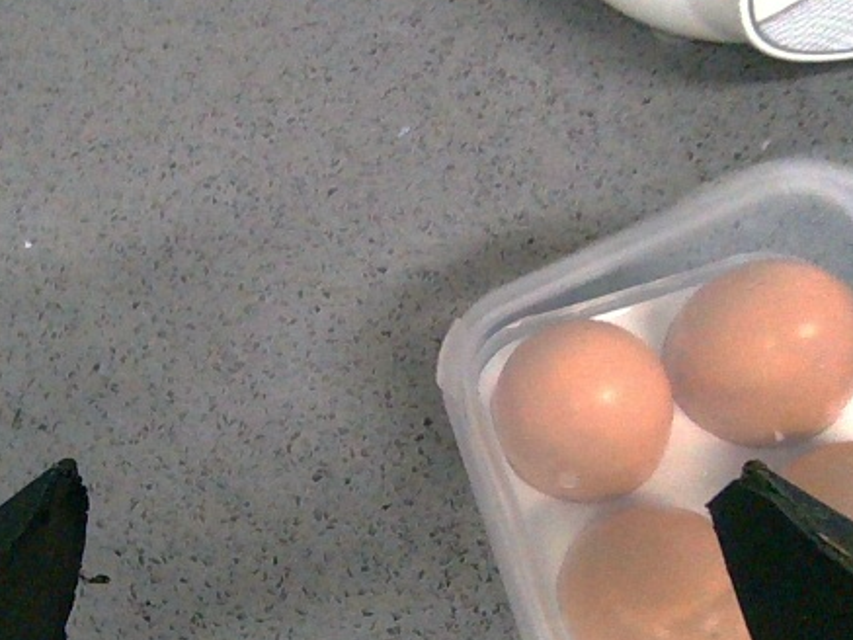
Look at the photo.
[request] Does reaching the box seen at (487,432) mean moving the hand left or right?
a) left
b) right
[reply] b)
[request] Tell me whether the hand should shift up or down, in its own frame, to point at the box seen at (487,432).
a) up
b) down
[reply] b)
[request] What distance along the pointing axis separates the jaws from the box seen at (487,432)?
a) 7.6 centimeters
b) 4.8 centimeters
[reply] a)
